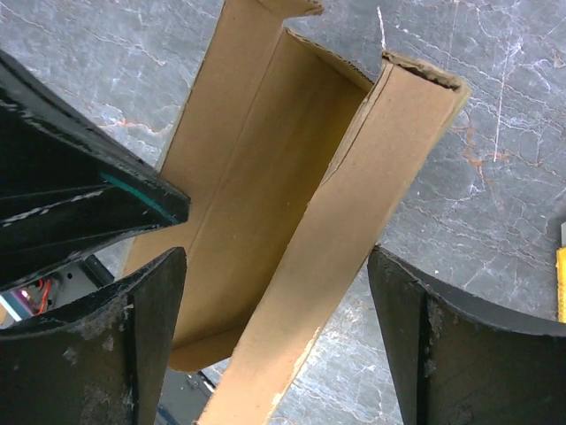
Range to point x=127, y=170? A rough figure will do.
Close to 0.12 metres.
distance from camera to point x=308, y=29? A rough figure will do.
Around 0.27 metres.
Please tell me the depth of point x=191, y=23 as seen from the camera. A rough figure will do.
The camera is 0.30 metres from point x=191, y=23.
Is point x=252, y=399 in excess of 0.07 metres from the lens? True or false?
true
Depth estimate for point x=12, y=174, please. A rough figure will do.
It's roughly 0.10 metres from the lens.
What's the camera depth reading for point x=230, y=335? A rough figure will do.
Point x=230, y=335 sits about 0.23 metres away.
